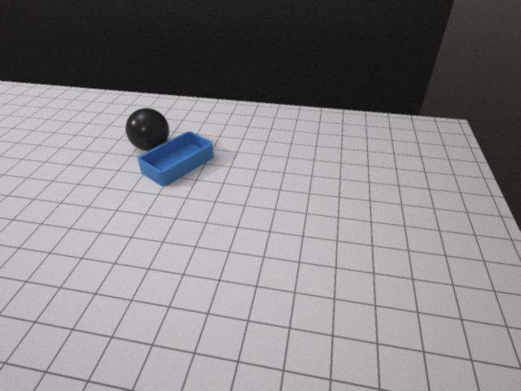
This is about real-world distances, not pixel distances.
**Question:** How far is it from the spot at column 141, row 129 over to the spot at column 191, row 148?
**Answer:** 7.1 centimetres

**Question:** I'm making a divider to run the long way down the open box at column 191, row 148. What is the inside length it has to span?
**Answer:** 8.1 centimetres

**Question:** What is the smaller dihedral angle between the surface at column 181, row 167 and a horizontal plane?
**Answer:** 89°

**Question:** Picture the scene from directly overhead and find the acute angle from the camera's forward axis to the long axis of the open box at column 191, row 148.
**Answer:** 40°

